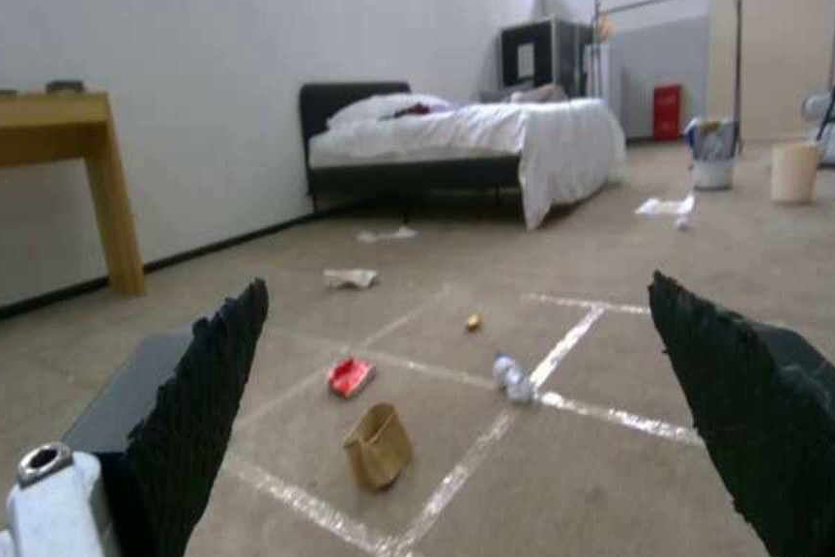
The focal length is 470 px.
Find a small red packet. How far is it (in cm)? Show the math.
Pixel: (353, 374)
Endpoints: (335, 393), (363, 361)
Apparent span = sqrt((363 - 335)^2 + (393 - 361)^2) = 43 px
Real span ≈ 11.6 cm
Depth = focal length * real span / apparent span = 470 * 11.6 / 43 = 126.8 cm
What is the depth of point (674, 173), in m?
3.73
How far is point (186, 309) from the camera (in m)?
2.16
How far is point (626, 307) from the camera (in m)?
1.58
